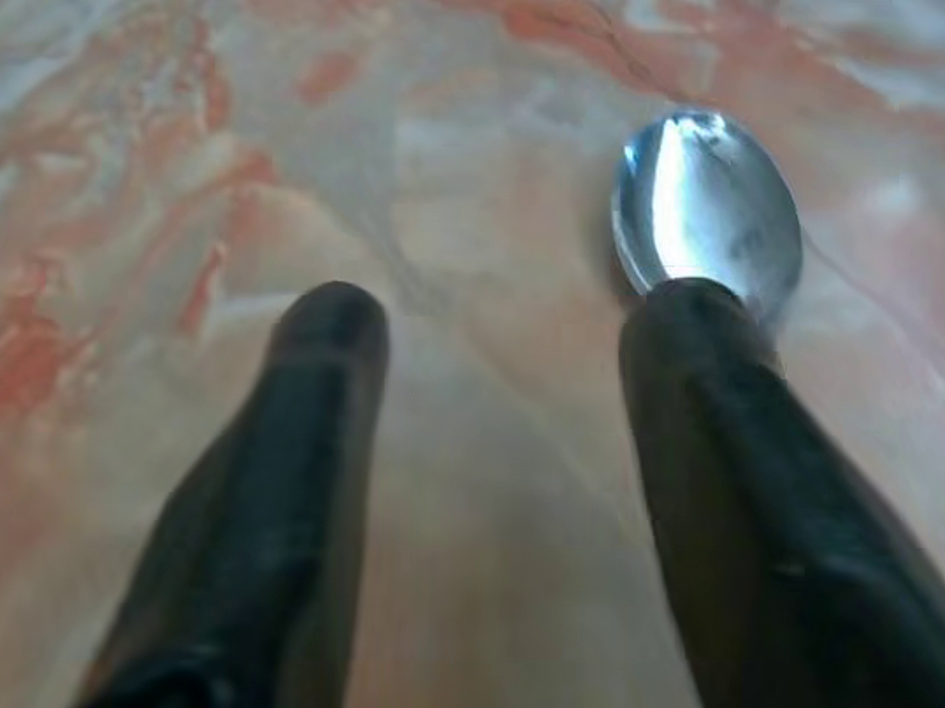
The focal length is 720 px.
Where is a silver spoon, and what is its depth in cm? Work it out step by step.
Pixel: (701, 208)
Endpoints: (614, 187), (800, 233)
Apparent span = √((800 - 614)² + (233 - 187)²) = 192 px
Physical span ≈ 4.5 cm
Distance = focal length · physical span / apparent span = 720 · 4.5 / 192 = 16.9 cm
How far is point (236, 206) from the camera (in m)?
0.21
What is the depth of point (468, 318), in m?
0.17
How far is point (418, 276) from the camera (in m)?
0.18
